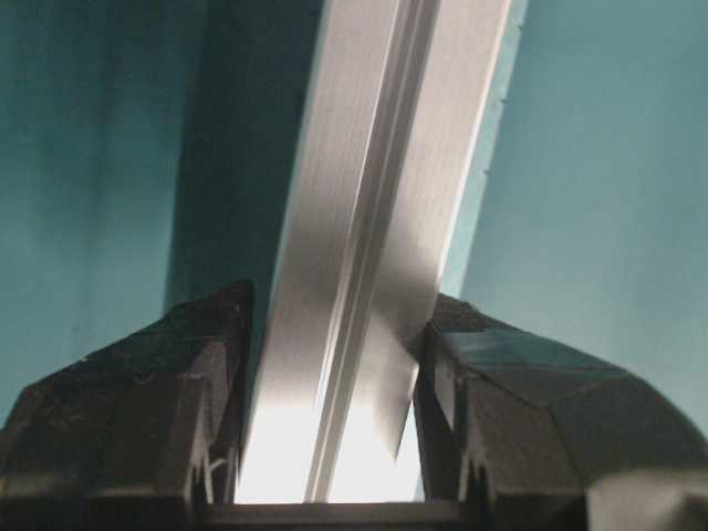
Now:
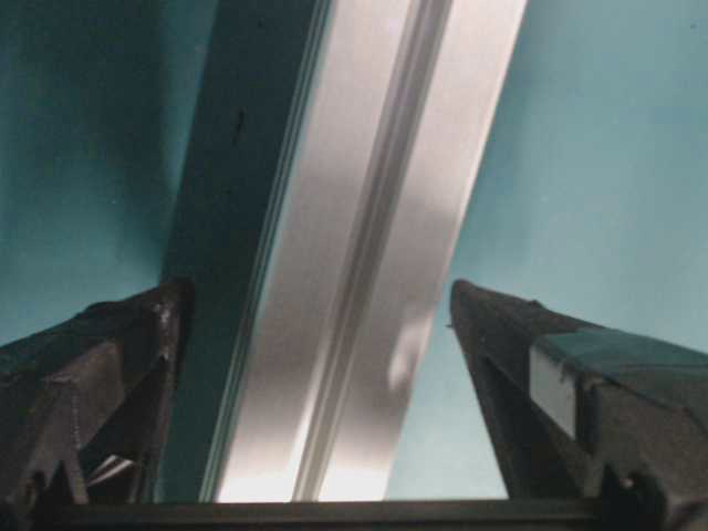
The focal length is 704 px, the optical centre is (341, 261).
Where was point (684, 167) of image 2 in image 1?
out of view
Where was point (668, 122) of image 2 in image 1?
out of view
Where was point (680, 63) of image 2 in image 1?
out of view
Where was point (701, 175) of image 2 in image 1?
out of view
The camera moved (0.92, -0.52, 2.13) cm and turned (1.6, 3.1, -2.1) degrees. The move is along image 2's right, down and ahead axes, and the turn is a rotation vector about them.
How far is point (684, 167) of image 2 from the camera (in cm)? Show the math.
Match in image 1: out of view, so can't triangulate
Depth ~ 17.6 cm
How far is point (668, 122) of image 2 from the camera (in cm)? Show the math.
Match in image 1: out of view, so can't triangulate
Depth ~ 17.3 cm
